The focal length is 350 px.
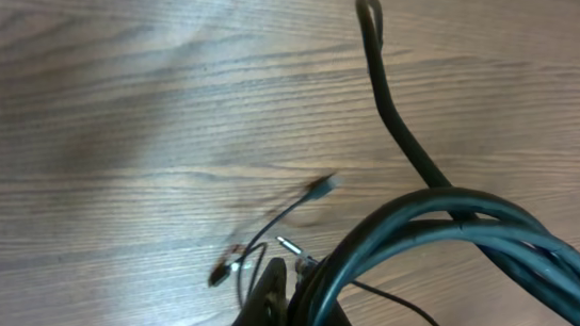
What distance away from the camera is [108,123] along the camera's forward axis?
28.3cm

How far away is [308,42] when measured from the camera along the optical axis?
0.324m

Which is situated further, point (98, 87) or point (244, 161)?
point (244, 161)

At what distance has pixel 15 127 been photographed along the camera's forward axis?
26.1cm

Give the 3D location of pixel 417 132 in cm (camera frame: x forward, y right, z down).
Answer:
(40.2, 15.0, -3.6)

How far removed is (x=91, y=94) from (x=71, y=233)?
12.0 cm

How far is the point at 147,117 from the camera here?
29.2 centimetres

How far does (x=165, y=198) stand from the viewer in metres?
0.317

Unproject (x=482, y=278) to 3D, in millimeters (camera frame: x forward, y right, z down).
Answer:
(531, 300, 180)

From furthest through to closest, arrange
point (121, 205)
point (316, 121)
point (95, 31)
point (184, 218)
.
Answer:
point (316, 121) > point (184, 218) > point (121, 205) > point (95, 31)

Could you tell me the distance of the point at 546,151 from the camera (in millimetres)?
502

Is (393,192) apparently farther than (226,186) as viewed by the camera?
Yes

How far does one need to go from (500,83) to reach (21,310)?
1.839 ft

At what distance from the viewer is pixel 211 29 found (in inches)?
11.42

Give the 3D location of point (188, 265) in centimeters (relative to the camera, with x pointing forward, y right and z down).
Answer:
(34.4, -10.0, 10.1)

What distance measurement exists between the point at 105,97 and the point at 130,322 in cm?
21.6

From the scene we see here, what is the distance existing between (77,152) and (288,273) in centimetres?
24.1

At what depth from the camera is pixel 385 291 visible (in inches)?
18.04

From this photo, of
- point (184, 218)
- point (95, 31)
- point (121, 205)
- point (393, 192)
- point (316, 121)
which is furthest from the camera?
point (393, 192)

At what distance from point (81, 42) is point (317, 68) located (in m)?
0.198

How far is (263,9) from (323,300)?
0.934 ft

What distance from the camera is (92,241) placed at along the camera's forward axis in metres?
0.305

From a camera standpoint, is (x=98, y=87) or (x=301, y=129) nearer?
(x=98, y=87)
